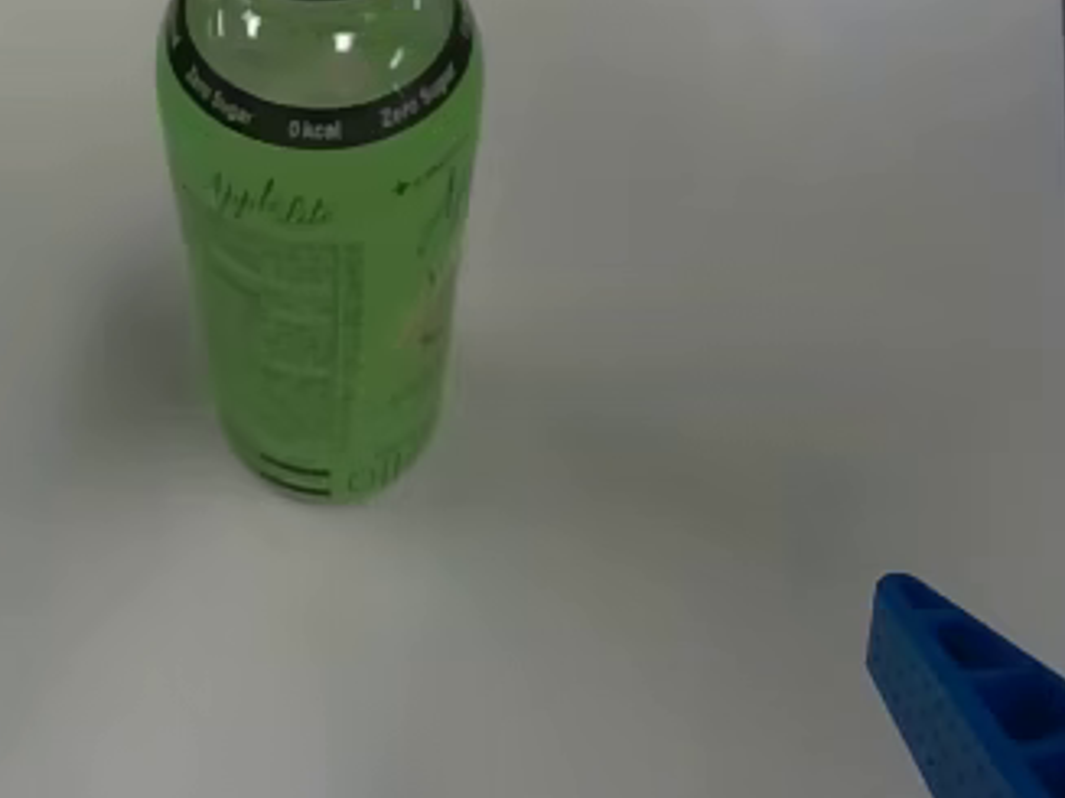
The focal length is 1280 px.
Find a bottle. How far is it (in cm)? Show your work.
Pixel: (320, 109)
Edges: (167, 135), (477, 135)
Apparent span = 477 - 167 = 310 px
Physical span ≈ 5.8 cm
Distance from the camera = focal length · physical span / apparent span = 1280 · 5.8 / 310 = 23.9 cm
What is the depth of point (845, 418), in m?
0.38
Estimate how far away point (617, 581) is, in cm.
34.7
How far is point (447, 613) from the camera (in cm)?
34.0
